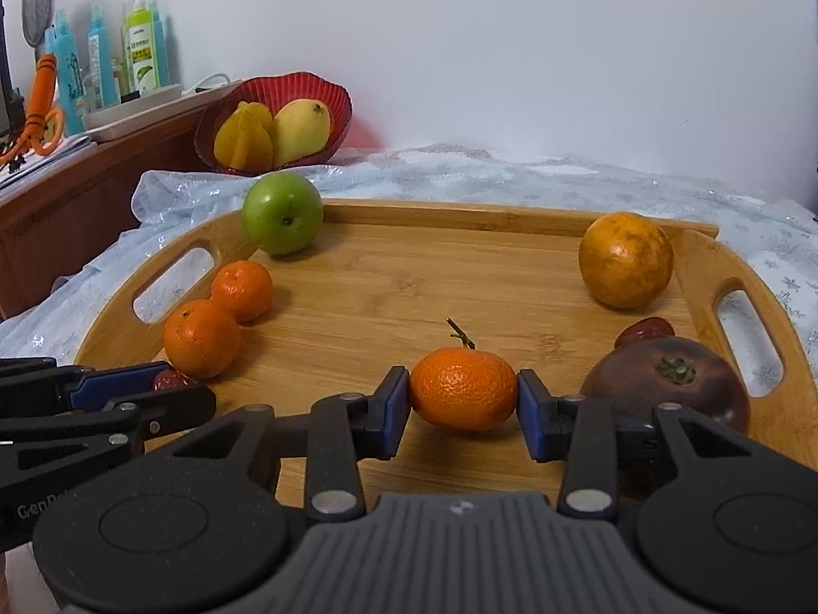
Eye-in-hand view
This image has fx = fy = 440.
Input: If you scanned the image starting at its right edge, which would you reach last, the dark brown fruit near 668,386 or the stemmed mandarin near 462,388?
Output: The stemmed mandarin.
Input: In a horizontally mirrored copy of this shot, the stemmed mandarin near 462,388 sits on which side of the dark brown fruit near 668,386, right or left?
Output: Right.
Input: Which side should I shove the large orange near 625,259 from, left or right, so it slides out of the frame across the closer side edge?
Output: Left.
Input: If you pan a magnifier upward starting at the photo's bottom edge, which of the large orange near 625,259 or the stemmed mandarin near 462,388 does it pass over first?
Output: The stemmed mandarin.
